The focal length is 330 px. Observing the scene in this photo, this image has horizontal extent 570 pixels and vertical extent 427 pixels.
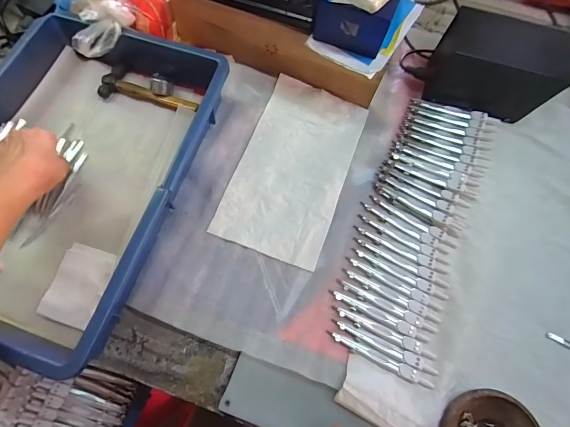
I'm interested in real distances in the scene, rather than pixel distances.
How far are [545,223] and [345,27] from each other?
0.402 m

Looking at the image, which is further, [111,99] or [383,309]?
[111,99]

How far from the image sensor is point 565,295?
1.493ft

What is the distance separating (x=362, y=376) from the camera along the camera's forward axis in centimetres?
38.1

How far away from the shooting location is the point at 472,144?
0.512m

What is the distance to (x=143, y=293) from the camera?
15.91 inches

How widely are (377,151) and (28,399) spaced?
614 mm

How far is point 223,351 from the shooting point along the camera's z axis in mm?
400

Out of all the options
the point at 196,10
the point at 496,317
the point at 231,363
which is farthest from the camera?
the point at 196,10

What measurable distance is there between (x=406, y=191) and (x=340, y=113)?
160mm

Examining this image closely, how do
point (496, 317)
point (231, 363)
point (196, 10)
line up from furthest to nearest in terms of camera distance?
1. point (196, 10)
2. point (496, 317)
3. point (231, 363)

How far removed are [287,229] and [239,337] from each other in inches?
5.95

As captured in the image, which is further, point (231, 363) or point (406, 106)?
point (406, 106)

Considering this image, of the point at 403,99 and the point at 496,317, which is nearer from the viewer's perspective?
the point at 496,317

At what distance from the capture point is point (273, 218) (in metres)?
0.460

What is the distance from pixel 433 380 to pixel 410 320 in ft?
0.226

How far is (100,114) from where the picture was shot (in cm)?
49.8

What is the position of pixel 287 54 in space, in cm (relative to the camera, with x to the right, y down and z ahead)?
(0.3, -23.9, 50.4)

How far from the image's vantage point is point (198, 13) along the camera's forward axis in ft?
1.675

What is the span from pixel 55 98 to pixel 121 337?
372 millimetres

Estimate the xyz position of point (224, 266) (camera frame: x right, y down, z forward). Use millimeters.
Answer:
(-80, 70, 432)

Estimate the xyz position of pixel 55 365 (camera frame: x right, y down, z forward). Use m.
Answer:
(-0.220, 0.146, 0.309)

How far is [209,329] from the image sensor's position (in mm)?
398
